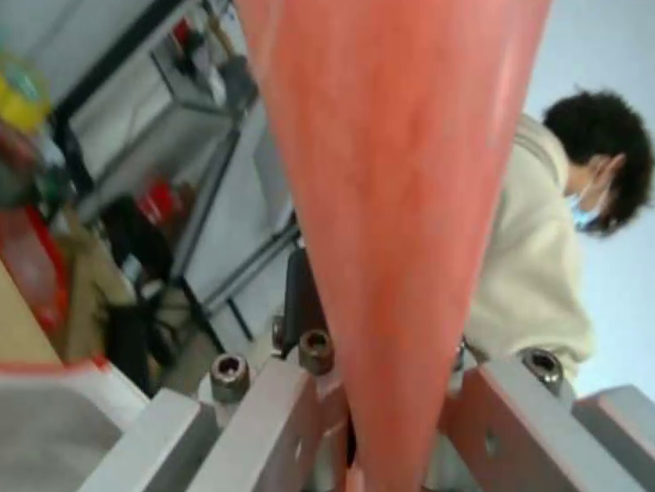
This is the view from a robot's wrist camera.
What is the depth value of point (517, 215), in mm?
Around 759 millimeters.
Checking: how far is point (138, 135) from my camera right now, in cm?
It's 164.5 centimeters away.
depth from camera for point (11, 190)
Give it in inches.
Looks like 34.5 inches.
